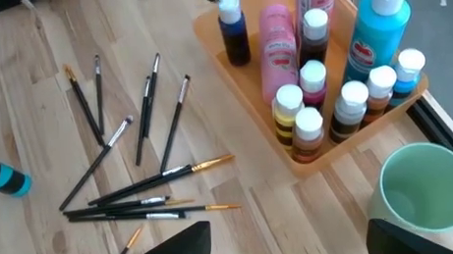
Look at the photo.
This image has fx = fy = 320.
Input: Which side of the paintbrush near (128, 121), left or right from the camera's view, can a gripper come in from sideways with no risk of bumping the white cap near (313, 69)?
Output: Left
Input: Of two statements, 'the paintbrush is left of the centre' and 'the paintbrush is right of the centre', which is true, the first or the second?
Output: The first
